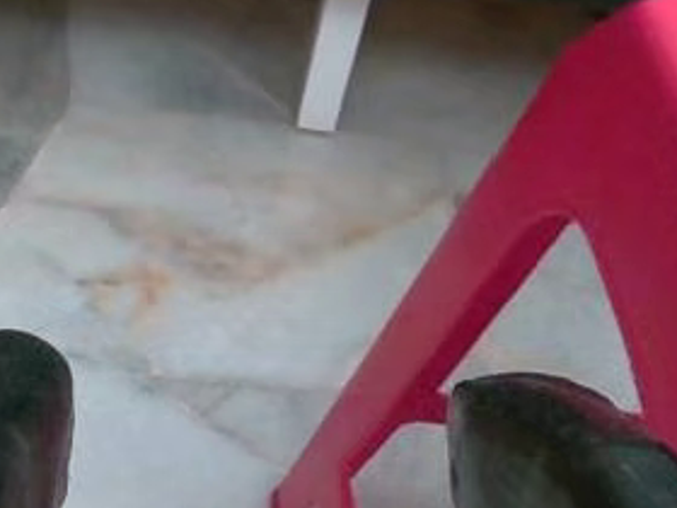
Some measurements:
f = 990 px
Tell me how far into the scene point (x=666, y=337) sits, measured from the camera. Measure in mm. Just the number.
302
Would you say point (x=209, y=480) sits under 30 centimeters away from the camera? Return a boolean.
False
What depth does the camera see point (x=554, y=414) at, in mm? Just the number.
88
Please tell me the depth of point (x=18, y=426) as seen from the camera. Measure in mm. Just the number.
76
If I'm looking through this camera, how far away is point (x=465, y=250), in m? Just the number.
0.461
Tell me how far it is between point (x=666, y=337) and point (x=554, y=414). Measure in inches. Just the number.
8.9
